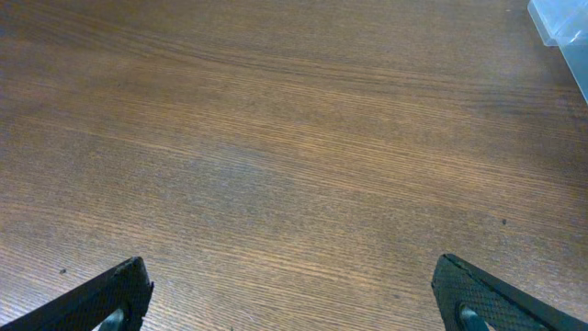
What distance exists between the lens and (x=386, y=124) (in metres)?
0.263

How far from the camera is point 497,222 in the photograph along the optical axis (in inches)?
8.58

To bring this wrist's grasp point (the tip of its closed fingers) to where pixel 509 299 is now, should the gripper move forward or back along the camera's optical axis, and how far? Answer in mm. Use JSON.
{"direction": "back", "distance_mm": 30}

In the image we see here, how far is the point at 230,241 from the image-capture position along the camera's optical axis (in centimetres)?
22.3

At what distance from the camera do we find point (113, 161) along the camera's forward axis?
26.1 centimetres

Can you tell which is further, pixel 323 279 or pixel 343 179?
pixel 343 179

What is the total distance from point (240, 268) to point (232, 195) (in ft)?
0.187

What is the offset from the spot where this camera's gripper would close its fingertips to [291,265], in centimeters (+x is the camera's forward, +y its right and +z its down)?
(11.8, -0.2, 3.7)

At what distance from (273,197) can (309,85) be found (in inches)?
4.63

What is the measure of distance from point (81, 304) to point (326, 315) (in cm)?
16.3

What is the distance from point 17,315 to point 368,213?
25.9 cm

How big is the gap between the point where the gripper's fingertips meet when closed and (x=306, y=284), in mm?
121

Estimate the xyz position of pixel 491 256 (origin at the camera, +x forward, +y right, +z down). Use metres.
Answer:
(0.208, 0.138, 0.064)

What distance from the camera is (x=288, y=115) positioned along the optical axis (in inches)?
10.74

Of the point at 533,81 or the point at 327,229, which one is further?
the point at 533,81

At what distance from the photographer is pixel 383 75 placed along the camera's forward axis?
0.947 feet

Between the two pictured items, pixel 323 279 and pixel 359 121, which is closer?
pixel 323 279

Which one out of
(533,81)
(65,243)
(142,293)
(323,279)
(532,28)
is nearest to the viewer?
(142,293)

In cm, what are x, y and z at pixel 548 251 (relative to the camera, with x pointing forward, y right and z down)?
(20.7, 17.8, 6.0)

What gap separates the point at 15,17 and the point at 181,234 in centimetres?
37.2

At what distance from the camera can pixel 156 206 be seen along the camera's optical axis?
239 millimetres

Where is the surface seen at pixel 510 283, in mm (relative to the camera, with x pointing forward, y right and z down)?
(199, 145, 79)

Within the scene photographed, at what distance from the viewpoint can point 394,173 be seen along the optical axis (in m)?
0.241

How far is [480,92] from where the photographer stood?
0.273 m

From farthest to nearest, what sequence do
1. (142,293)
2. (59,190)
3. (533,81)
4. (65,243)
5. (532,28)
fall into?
1. (532,28)
2. (533,81)
3. (59,190)
4. (65,243)
5. (142,293)

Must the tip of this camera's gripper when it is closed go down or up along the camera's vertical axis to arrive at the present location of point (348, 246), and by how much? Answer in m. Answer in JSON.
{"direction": "down", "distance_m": 0.025}

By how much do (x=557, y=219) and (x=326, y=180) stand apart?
0.171m
